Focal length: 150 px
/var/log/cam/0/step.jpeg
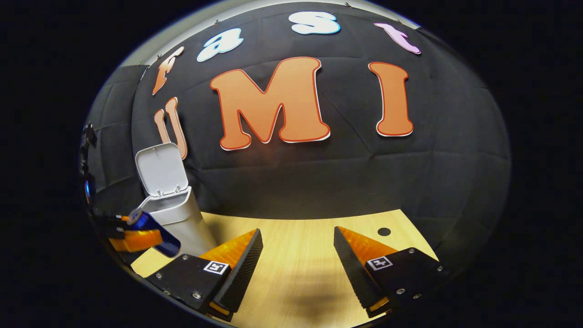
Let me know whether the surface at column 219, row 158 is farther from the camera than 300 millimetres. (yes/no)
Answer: yes
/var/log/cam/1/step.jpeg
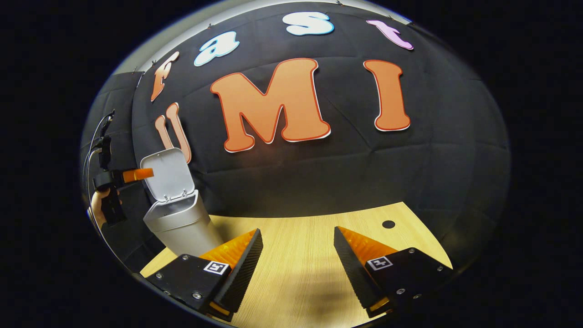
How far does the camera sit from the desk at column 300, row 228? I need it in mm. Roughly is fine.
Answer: approx. 597 millimetres
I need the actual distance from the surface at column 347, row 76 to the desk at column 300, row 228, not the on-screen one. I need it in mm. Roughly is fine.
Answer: approx. 735 millimetres
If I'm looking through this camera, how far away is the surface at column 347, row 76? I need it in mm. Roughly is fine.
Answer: approx. 417 millimetres
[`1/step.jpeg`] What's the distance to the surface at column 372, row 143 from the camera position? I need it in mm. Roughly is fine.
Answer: approx. 516 millimetres
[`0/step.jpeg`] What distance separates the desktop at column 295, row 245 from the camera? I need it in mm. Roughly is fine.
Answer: approx. 484 millimetres
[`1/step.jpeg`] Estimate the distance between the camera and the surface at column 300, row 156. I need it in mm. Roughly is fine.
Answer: approx. 569 millimetres
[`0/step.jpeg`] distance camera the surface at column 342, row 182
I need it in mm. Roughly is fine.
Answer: approx. 563 millimetres
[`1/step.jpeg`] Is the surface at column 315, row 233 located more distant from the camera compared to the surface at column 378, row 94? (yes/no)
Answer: yes
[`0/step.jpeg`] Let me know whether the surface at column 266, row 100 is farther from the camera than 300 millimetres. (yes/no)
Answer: yes
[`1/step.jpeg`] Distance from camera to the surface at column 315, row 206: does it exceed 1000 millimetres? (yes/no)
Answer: no
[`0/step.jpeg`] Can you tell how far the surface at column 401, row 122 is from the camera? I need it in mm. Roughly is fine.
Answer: approx. 426 millimetres
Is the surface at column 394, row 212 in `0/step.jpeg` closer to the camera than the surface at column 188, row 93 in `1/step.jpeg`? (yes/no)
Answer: no
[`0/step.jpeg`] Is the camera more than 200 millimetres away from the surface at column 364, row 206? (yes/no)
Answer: yes
